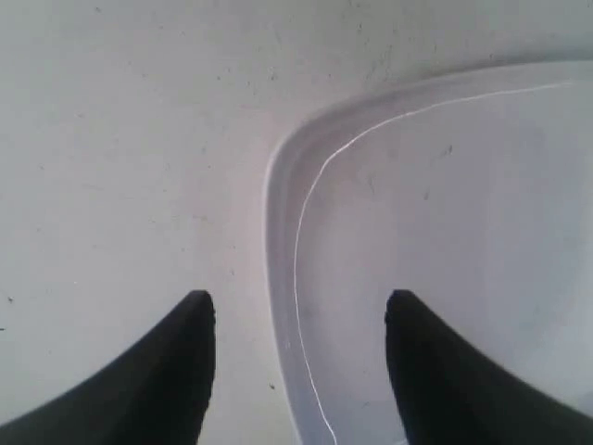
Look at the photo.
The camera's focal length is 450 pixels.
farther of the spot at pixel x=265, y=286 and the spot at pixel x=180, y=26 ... the spot at pixel x=265, y=286
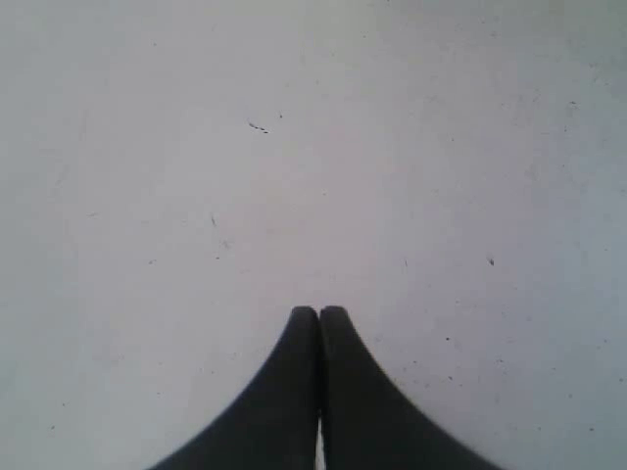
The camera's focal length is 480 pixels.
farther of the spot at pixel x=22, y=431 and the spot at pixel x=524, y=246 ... the spot at pixel x=524, y=246
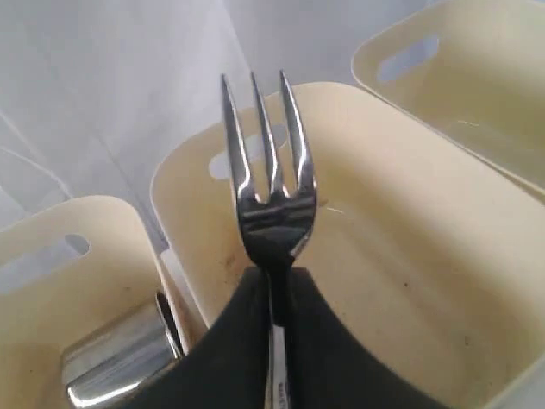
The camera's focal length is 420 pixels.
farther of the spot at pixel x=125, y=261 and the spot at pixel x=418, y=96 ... the spot at pixel x=418, y=96
